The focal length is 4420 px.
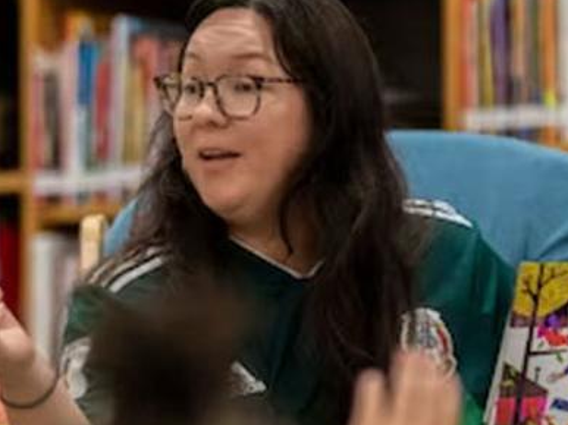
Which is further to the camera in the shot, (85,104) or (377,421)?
(85,104)

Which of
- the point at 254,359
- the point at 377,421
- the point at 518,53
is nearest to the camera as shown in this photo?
the point at 377,421

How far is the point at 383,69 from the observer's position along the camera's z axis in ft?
28.7

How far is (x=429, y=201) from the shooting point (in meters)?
5.59

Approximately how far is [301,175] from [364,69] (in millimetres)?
166

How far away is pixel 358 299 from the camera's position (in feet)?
16.5

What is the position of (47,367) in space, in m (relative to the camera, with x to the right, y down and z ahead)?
(-0.25, 0.16, 4.62)

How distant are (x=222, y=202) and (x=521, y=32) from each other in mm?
3084

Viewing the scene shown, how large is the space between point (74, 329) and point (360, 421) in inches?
102

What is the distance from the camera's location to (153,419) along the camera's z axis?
1914 millimetres

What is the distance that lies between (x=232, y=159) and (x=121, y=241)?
0.88 meters

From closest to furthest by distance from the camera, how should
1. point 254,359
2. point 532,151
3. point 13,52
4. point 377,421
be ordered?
1. point 377,421
2. point 254,359
3. point 532,151
4. point 13,52

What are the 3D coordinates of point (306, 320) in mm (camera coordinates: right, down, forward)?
(25, 122, 5006)

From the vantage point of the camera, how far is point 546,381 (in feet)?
16.1

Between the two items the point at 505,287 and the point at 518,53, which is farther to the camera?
the point at 518,53

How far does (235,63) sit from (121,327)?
10.7 ft

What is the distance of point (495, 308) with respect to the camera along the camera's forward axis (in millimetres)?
5228

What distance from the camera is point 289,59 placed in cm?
523

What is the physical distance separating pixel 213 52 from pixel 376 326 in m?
0.42

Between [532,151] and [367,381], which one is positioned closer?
[367,381]

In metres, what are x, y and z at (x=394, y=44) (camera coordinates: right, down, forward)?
(0.22, -0.34, 8.84)

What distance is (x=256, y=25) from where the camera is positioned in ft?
17.2

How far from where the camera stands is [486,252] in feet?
17.4
